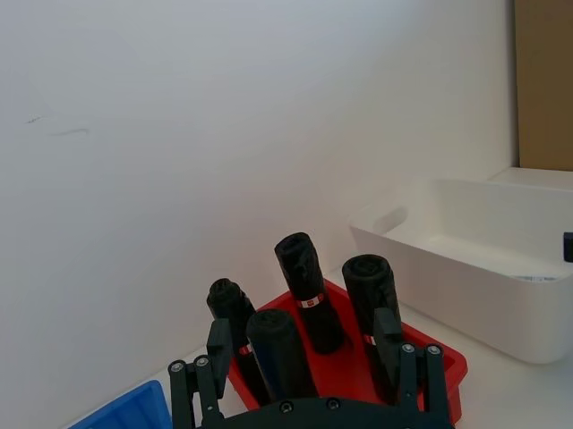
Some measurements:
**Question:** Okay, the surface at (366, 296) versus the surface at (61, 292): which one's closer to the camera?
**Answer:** The surface at (366, 296).

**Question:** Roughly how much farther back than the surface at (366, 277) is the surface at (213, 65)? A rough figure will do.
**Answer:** Approximately 0.17 m.

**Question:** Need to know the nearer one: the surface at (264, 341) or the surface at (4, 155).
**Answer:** The surface at (264, 341).

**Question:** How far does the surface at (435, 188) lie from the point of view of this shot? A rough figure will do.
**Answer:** Approximately 0.60 m.

